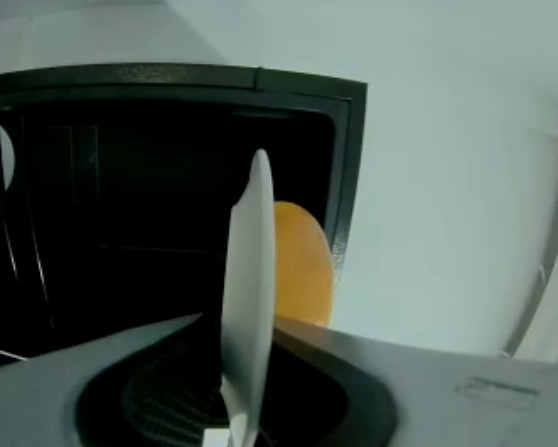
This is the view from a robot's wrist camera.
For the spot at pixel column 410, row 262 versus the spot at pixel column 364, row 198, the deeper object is the spot at pixel column 410, row 262.
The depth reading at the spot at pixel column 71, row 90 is 0.15m.
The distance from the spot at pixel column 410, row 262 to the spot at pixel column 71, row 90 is 0.94m.
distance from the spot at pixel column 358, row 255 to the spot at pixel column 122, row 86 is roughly 0.73m
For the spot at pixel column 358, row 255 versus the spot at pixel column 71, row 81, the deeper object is the spot at pixel column 358, row 255.
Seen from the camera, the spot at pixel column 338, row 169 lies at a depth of 0.23m.
